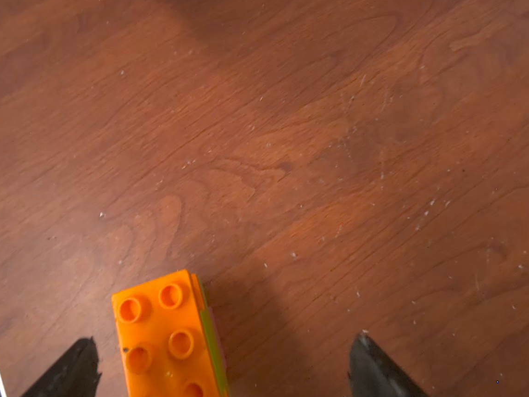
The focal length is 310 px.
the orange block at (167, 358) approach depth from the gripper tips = 1.0cm.
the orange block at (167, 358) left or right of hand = Left.
